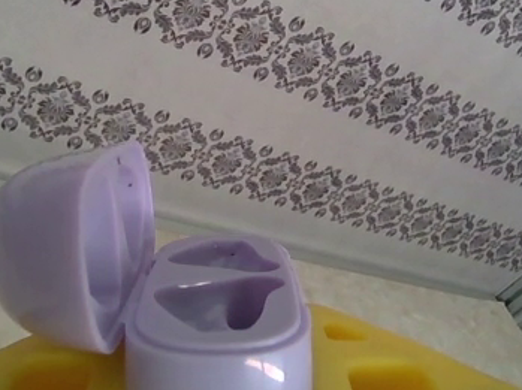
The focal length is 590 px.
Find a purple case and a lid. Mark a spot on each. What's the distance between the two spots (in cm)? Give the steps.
Purple case: at (208, 316), depth ≈ 7.3 cm
Lid: at (69, 226), depth ≈ 6.4 cm
Offset in the image plane ≈ 2.0 cm
Depth offset = 7.3 - 6.4 = 0.9 cm
Distance = √(offset in the image plane² + depth offset²) = √(2.0² + 0.9²) = 2.2 cm
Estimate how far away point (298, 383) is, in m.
0.06
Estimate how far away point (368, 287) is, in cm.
69.2
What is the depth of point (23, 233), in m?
0.07
